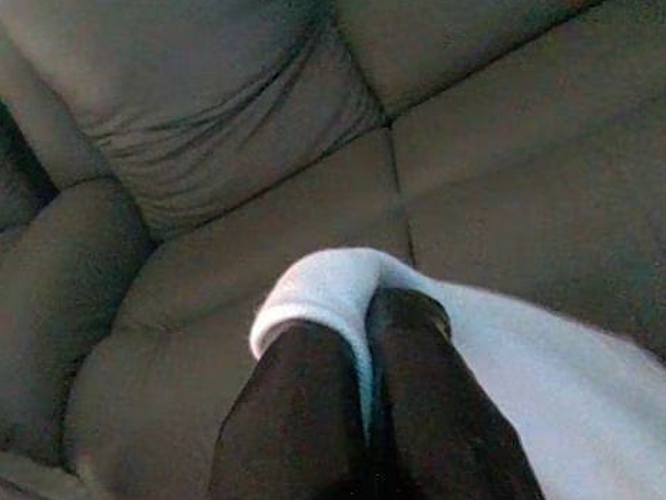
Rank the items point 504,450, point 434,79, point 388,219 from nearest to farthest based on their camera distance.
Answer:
point 504,450 < point 388,219 < point 434,79

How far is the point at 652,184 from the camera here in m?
0.55

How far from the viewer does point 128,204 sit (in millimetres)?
1070

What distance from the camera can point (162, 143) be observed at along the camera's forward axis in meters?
1.01

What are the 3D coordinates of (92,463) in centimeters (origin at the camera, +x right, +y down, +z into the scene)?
(-33.9, 30.0, 78.0)

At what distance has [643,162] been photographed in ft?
1.87

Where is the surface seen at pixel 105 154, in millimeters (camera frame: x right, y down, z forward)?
(-429, -180, 1072)

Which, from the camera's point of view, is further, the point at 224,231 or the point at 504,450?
the point at 224,231

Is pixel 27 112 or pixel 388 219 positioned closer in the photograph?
pixel 388 219

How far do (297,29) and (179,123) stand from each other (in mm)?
256

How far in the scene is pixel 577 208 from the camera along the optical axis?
578mm

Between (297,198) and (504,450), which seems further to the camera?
(297,198)

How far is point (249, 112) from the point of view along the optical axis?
984mm

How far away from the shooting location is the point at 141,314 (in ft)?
2.94

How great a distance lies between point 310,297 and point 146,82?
0.99m

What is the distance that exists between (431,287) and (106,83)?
101.3 cm

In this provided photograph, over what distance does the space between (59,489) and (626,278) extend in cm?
83.2

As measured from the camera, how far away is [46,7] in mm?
966

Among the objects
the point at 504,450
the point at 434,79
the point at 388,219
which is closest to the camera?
the point at 504,450

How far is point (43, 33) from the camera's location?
3.225 ft

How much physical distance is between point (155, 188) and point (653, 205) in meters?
0.80

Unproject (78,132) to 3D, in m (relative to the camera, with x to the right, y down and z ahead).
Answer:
(-0.490, -0.225, 1.092)

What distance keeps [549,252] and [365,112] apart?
0.49m
